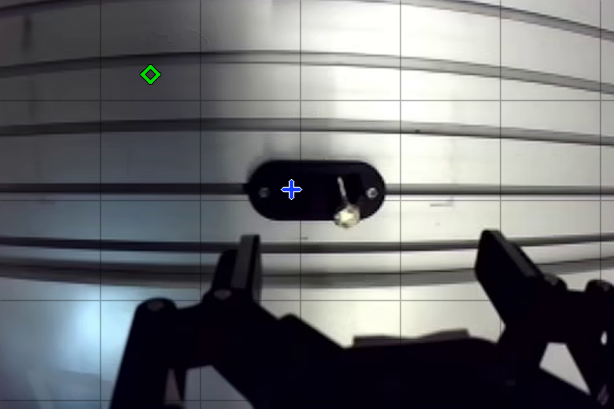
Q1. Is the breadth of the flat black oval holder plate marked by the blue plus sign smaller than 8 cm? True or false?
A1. true

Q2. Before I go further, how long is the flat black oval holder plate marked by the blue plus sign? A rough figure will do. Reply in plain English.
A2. I make the flat black oval holder plate marked by the blue plus sign about 11 cm.

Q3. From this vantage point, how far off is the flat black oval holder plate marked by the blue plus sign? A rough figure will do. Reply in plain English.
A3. 34 cm or so.

